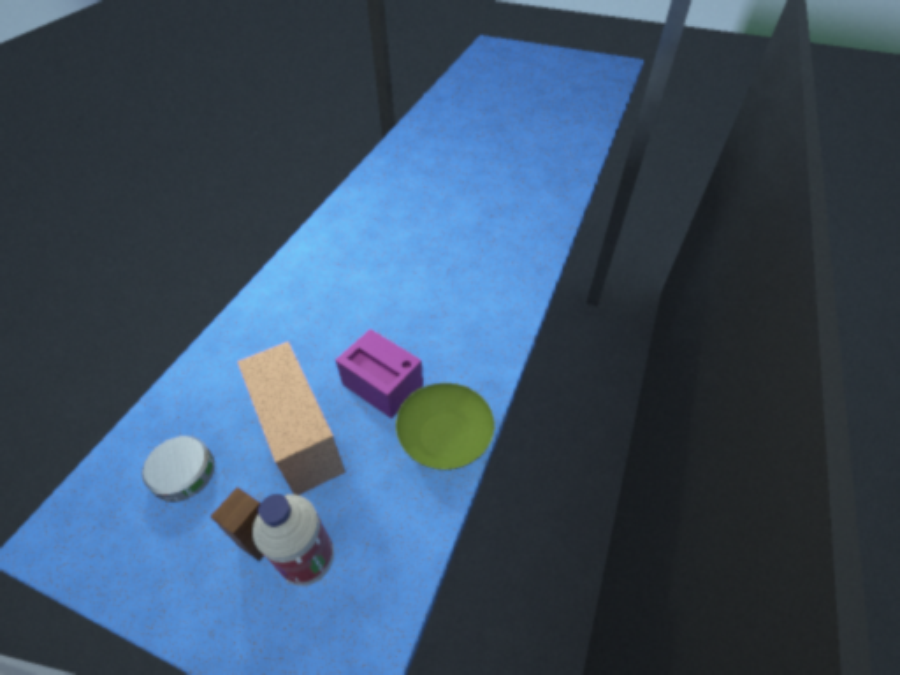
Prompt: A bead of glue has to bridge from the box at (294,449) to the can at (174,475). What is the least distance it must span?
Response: approximately 3.2 in

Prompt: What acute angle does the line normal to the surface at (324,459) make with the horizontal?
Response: approximately 0°

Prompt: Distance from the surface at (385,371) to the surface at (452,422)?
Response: approximately 4.9 in

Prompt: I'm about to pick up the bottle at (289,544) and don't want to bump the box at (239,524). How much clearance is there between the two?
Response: approximately 0.5 in

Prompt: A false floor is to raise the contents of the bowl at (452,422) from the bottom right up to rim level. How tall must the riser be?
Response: approximately 1.3 in

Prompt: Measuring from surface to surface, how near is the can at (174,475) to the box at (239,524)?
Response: approximately 3.7 in

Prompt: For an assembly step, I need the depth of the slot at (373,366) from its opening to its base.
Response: approximately 0.5 in

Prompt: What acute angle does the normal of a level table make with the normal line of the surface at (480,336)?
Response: approximately 0°

